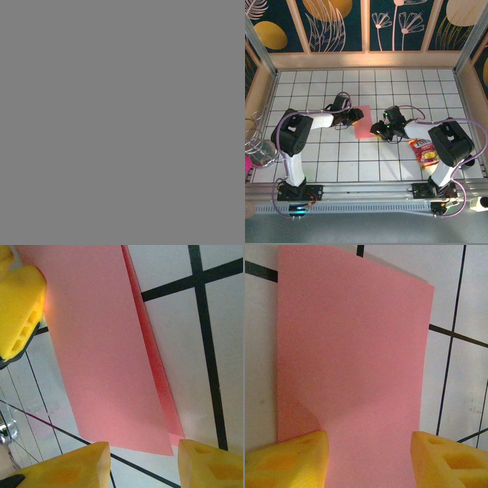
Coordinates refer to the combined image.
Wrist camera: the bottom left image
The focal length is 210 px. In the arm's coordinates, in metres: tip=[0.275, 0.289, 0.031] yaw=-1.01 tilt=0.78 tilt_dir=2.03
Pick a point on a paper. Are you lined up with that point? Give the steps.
Paper: pixel (101, 348)
Spot straight below the gripper: (169, 431)
Error right in the image ≈ -0.048 m
Error up in the image ≈ 0.034 m
Image right, in the arm's axes = (cos(yaw), sin(yaw)) = (cos(-1.01), sin(-1.01)) = (0.532, -0.847)
Image up, in the arm's axes = (-sin(yaw), cos(yaw)) = (0.847, 0.532)
Move = error right × image right + error up × image up = -0.048 × (0.532, -0.847) + 0.034 × (0.847, 0.532) = (0.003, 0.059) m
Goal = tip + move = (0.275, 0.289) + (0.003, 0.059) = (0.278, 0.348) m
Distance to move = √(0.003² + 0.059²) = 0.059 m
Lined up (within 0.02 m)? 0.059 ≥ 0.02, so no
